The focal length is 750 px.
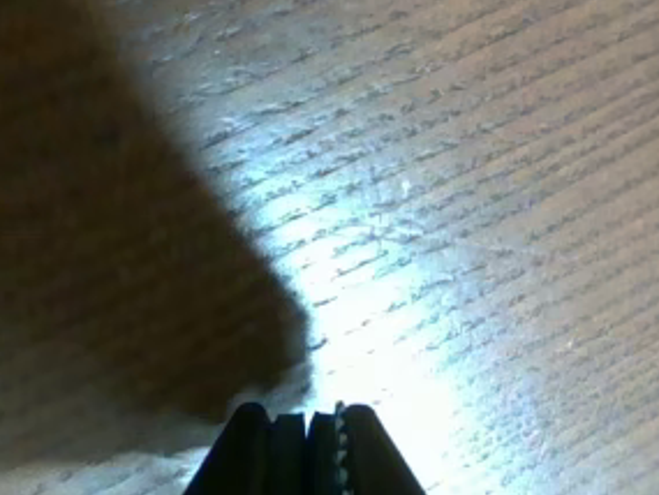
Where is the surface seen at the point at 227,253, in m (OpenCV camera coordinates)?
(-0.012, 0.001, 0.088)

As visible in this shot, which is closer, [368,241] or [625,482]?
[368,241]

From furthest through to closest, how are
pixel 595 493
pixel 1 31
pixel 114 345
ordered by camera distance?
pixel 595 493, pixel 114 345, pixel 1 31

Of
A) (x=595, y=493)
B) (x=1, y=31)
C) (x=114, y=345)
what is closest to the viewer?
(x=1, y=31)

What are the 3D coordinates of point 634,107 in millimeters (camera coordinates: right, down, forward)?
(42, -19, 104)

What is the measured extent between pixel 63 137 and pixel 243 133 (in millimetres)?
19

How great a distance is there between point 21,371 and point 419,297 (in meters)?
0.051

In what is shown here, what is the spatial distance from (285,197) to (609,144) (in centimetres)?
4.8

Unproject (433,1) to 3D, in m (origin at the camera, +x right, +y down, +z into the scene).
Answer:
(0.012, -0.028, 0.084)

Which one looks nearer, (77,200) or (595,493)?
(77,200)

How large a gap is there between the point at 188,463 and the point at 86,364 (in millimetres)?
22

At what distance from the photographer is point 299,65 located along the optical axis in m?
0.081

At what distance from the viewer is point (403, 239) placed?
9.8 cm

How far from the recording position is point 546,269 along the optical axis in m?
0.111

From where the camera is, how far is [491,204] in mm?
101

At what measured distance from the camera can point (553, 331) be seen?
0.386ft

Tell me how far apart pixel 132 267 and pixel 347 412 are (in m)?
0.030

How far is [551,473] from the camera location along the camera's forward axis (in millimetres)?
133

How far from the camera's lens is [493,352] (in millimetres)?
114

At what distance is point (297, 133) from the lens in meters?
0.085

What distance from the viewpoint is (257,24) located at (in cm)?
7.7
